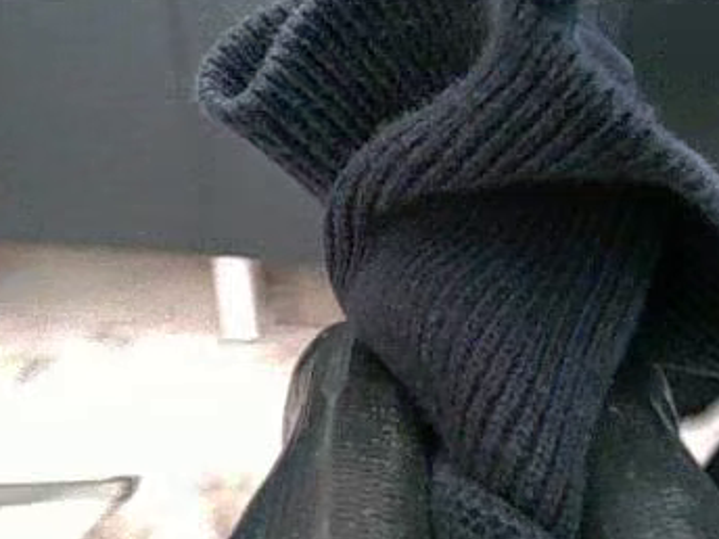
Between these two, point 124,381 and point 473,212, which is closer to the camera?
point 473,212

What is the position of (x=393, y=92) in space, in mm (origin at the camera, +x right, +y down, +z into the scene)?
(3, -16, 77)

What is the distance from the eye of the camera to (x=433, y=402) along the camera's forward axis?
2.53 inches

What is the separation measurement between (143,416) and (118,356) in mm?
102

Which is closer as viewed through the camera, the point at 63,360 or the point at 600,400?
the point at 600,400

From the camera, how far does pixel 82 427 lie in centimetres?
92.5

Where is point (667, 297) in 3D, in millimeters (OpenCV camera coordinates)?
(27, 3, 73)

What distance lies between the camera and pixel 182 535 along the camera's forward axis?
0.824m

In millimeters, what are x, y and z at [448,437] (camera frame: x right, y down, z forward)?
(7, 13, 63)

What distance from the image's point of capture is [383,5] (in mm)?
74

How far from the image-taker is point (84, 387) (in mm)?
969

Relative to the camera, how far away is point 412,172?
6.7 centimetres

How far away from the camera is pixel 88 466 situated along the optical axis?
88.8 cm

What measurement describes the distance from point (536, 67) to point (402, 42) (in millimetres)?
18

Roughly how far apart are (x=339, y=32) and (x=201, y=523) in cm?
82.2

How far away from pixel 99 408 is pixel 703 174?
951mm

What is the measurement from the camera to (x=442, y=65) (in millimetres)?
75

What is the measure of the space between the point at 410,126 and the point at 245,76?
0.021 meters

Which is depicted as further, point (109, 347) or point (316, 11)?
point (109, 347)

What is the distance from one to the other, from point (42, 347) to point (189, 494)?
289 millimetres

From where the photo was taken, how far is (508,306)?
64mm
